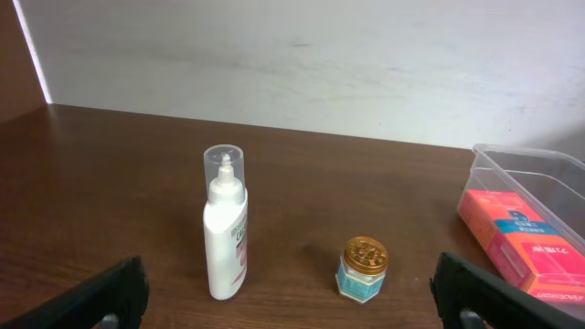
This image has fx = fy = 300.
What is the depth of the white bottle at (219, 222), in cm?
24.3
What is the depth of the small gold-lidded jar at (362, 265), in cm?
28.6
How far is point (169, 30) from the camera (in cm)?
56.0
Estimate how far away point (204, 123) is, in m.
0.620
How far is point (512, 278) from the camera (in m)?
0.303
